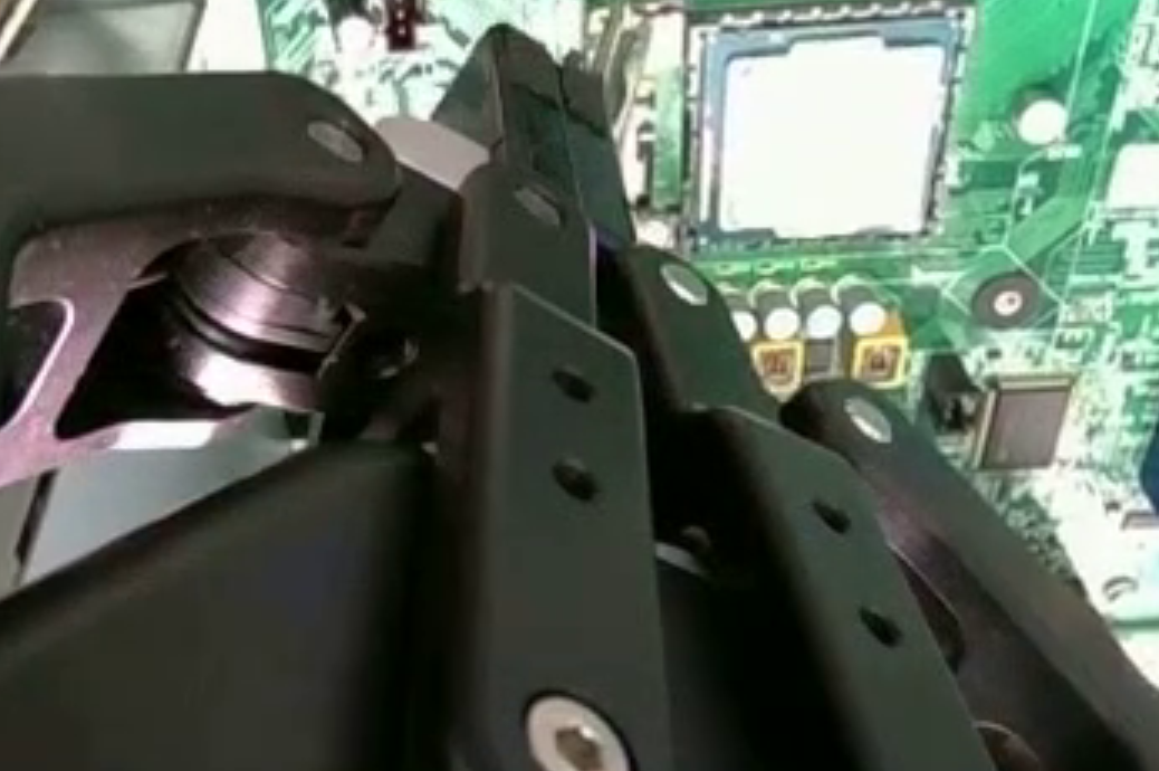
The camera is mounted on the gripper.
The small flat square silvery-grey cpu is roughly 1.4 in across.
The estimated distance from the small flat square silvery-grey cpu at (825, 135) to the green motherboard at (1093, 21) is 1.7 in.
